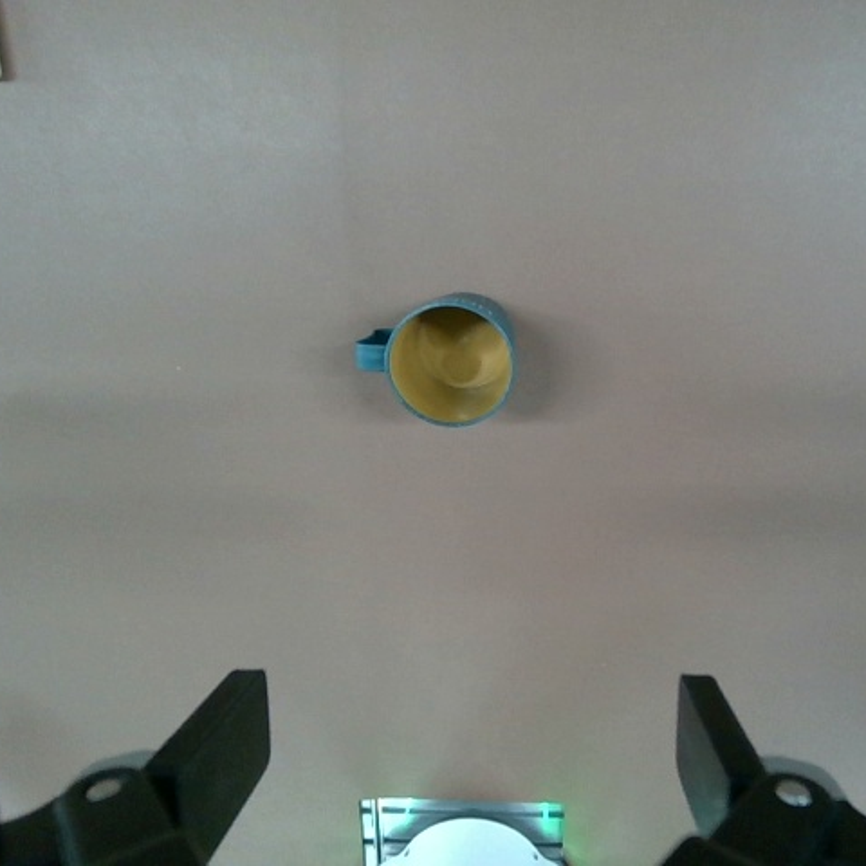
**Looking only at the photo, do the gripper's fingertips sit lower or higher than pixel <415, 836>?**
higher

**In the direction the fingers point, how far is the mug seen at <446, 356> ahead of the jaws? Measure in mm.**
388 mm

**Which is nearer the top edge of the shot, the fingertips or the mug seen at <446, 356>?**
the mug seen at <446, 356>

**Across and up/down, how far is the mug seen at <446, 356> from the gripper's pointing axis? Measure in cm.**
5 cm to the left and 8 cm up

